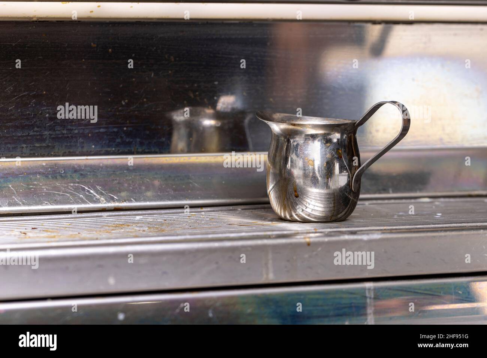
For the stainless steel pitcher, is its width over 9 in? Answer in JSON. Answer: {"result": false}
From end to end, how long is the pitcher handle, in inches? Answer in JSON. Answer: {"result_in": 2.2}
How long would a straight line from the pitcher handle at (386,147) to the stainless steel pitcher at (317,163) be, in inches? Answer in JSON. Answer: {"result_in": 1.6}
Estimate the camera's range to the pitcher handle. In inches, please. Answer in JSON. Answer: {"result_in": 14.9}
